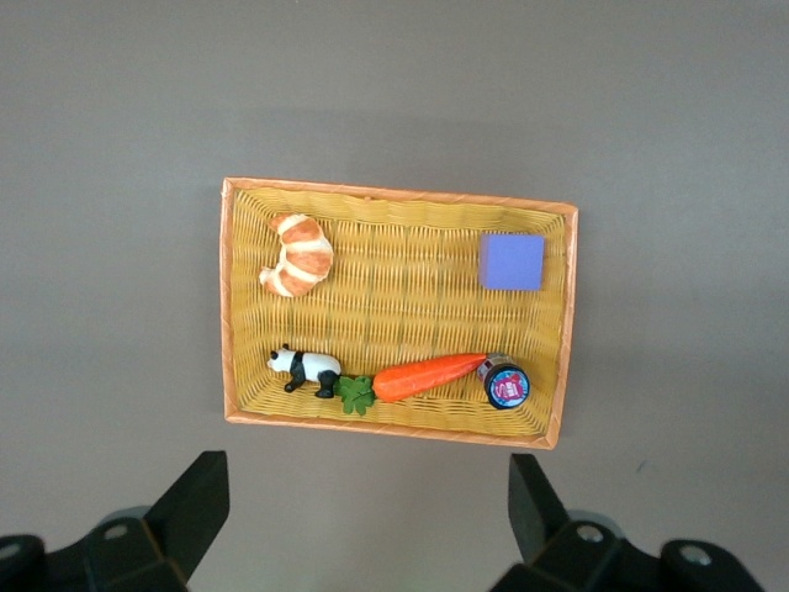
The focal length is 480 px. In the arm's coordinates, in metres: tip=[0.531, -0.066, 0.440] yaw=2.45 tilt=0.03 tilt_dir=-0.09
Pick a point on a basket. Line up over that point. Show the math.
Basket: at (401, 299)
Spot straight below the gripper: (398, 314)
Error right in the picture ≈ 0.003 m
Error up in the picture ≈ 0.020 m
Picture right, in the arm's axes = (cos(yaw), sin(yaw)) = (cos(2.45), sin(2.45)) = (-0.770, 0.638)
Picture up, in the arm's axes = (-sin(yaw), cos(yaw)) = (-0.638, -0.770)
Move = error right * picture right + error up * picture up = 0.003 * (-0.770, 0.638) + 0.020 * (-0.638, -0.770) = (-0.015, -0.013) m
Target = tip + move = (0.531, -0.066) + (-0.015, -0.013) = (0.516, -0.079) m
Distance to move = sqrt((-0.015)^2 + (-0.013)^2) = 0.01985 m
Lined up already (within 0.02 m)? 0.01985 < 0.02, so yes
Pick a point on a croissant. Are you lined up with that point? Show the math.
Croissant: at (308, 253)
Spot straight below the gripper: (398, 314)
Error right in the picture ≈ -0.100 m
Error up in the picture ≈ 0.078 m
Picture right, in the arm's axes = (cos(yaw), sin(yaw)) = (cos(2.45), sin(2.45)) = (-0.770, 0.638)
Picture up, in the arm's axes = (-sin(yaw), cos(yaw)) = (-0.638, -0.770)
Move = error right * picture right + error up * picture up = -0.100 * (-0.770, 0.638) + 0.078 * (-0.638, -0.770) = (0.027, -0.124) m
Target = tip + move = (0.531, -0.066) + (0.027, -0.124) = (0.558, -0.190) m
Distance to move = sqrt(0.027^2 + (-0.124)^2) = 0.127 m
Lined up (within 0.02 m)? 0.127 >= 0.02, so no
